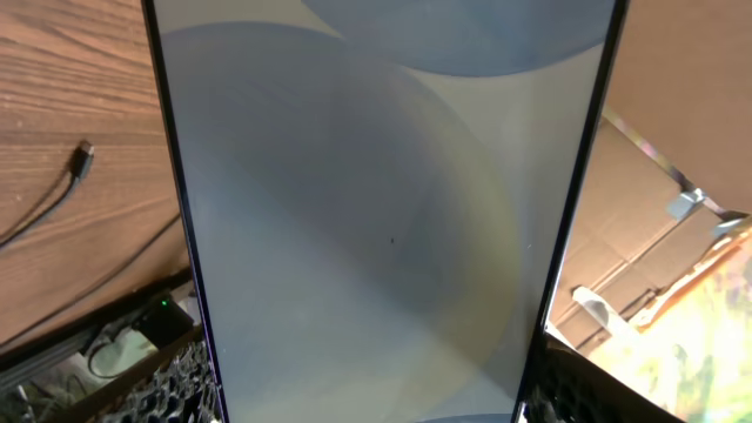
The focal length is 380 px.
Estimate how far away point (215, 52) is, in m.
0.06
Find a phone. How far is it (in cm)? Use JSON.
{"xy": [382, 121], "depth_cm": 6.8}
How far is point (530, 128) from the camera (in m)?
0.07
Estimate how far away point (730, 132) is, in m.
0.62
